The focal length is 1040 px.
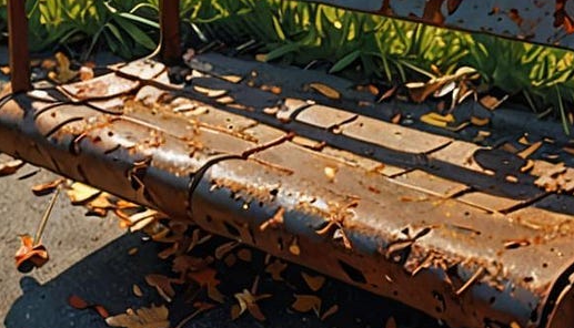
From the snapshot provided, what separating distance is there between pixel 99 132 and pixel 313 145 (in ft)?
1.76

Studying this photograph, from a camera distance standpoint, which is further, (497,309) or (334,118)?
(334,118)

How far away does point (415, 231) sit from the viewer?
2.09 meters

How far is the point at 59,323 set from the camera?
273 centimetres

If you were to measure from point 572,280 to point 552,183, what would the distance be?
570 mm

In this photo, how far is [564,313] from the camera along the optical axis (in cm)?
187

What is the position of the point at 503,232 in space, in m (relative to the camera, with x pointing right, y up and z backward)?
(0.44, -0.14, -2.11)

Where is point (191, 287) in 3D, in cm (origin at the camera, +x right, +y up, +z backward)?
(-25, -33, -284)

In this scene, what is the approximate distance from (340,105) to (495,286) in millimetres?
1257

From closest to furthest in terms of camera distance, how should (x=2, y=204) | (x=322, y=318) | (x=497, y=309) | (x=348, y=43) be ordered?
(x=497, y=309), (x=322, y=318), (x=2, y=204), (x=348, y=43)

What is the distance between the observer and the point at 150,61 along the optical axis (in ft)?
11.0

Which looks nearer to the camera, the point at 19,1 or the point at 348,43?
the point at 19,1

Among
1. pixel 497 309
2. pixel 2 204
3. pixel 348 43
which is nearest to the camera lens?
pixel 497 309

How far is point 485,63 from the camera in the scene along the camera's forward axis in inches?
147

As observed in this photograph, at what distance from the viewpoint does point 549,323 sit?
5.99ft

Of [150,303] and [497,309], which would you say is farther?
[150,303]

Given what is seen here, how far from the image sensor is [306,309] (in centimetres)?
270

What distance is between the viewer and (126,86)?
310cm

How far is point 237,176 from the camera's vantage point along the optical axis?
238 cm

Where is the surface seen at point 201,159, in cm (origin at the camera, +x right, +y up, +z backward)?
(-20, 1, -246)

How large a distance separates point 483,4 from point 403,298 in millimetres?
899

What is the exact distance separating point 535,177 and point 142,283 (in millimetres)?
1100

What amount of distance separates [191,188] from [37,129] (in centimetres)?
55
